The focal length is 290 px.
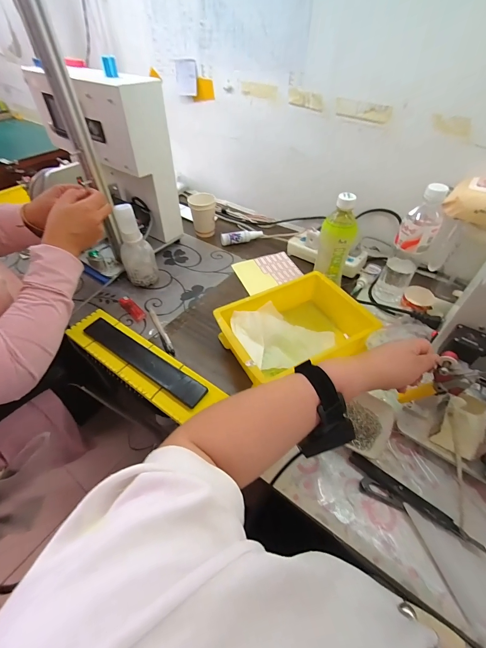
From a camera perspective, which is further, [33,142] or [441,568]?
[33,142]

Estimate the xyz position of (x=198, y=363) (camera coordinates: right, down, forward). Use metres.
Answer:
(-0.083, 0.075, 0.538)

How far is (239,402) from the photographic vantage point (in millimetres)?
307

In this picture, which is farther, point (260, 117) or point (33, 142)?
point (33, 142)

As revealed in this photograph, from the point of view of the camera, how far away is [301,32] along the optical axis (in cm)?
55.1

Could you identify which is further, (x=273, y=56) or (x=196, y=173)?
(x=196, y=173)

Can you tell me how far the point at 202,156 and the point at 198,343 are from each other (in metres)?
0.647

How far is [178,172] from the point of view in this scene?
976 mm

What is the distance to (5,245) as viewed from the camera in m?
0.595

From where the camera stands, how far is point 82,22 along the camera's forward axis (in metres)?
0.834

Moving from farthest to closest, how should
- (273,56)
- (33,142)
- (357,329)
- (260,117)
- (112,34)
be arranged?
(33,142) > (112,34) > (260,117) > (273,56) > (357,329)

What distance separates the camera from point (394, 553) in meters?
0.346

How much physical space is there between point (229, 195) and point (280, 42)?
401mm

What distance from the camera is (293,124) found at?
2.211 ft

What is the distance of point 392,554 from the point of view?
0.346 meters

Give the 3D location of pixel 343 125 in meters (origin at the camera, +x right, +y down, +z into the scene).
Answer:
(0.215, -0.424, 0.612)

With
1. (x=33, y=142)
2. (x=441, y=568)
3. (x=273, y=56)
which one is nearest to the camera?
(x=441, y=568)

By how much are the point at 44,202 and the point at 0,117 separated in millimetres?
1371

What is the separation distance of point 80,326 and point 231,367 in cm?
30.9

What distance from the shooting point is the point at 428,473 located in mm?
391

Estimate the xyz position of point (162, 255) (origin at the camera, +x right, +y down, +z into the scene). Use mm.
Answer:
(-215, -184, 772)

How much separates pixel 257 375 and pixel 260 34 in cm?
69.8

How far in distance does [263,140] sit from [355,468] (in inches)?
30.39
